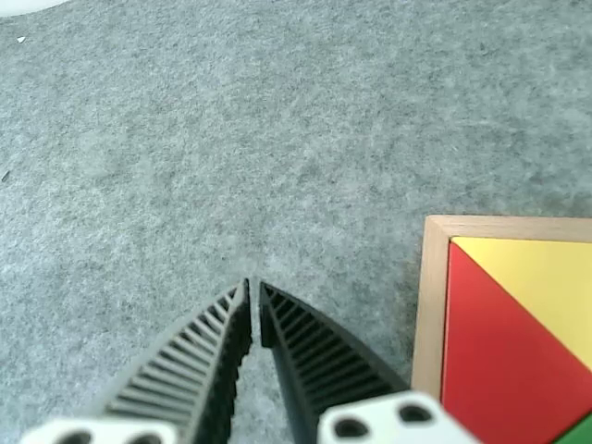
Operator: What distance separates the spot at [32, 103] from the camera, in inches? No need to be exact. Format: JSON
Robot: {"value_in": 11}
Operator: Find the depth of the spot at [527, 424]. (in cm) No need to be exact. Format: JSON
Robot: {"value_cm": 11}
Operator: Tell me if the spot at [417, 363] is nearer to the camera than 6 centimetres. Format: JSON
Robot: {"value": false}
